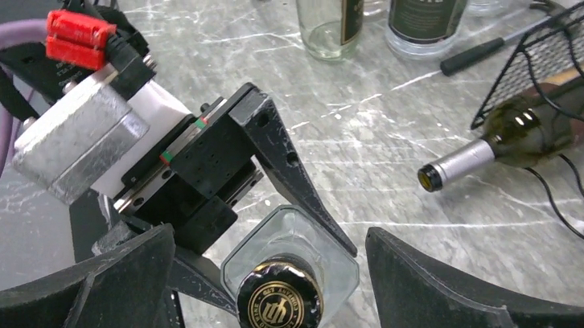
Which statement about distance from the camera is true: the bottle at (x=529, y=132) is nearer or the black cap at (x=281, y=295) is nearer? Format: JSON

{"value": "the black cap is nearer"}

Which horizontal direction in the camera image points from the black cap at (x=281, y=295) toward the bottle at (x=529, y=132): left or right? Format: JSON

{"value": "right"}

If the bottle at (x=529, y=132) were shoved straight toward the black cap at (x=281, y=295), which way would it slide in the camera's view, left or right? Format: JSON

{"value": "left"}

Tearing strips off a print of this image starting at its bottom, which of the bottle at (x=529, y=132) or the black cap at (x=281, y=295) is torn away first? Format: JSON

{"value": "the black cap"}

